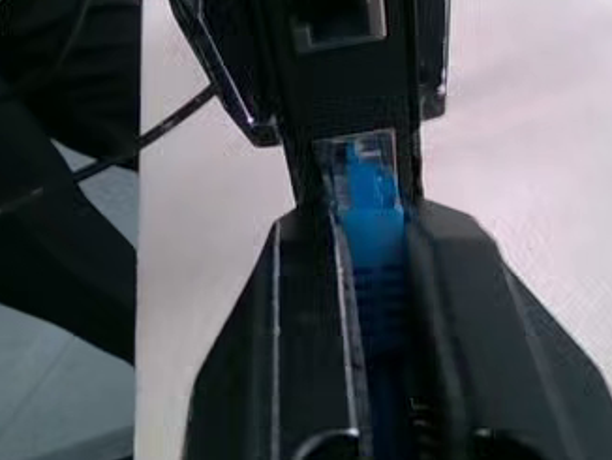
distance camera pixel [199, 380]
6.9 centimetres
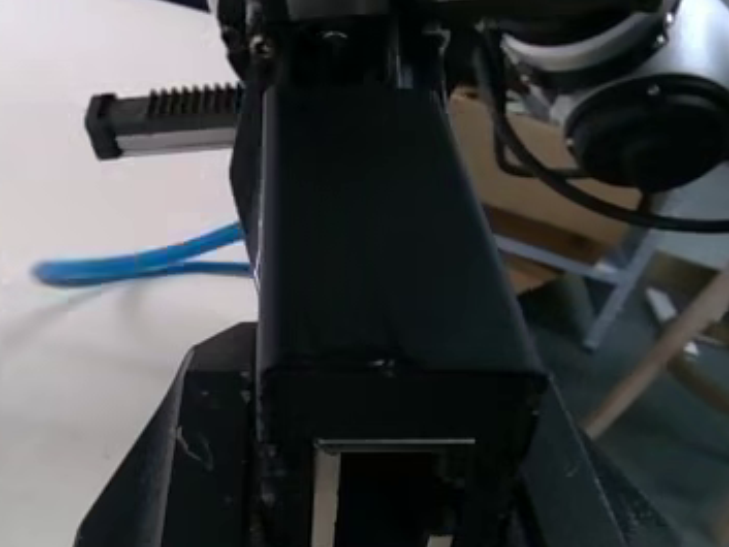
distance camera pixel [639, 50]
30.2 centimetres
